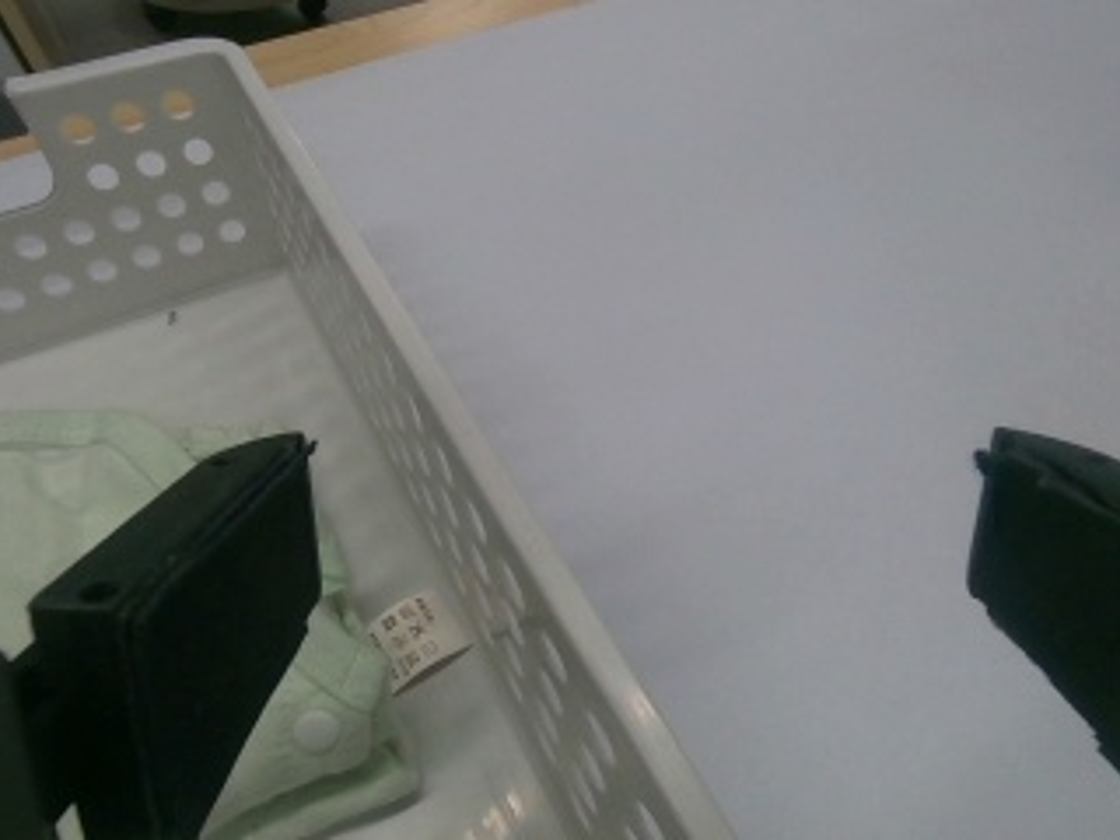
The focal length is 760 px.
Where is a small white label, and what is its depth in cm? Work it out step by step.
Pixel: (418, 635)
Edges: (395, 604), (434, 671)
Size in pixels = sqrt((434 - 395)**2 + (671 - 604)**2) = 78 px
Physical size ~ 2.1 cm
Distance = focal length * physical size / size in pixels = 760 * 2.1 / 78 = 20.5 cm
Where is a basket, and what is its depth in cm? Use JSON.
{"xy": [176, 292], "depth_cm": 27.3}
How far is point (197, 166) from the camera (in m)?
0.248
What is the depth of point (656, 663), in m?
0.196
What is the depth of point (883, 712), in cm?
18.8
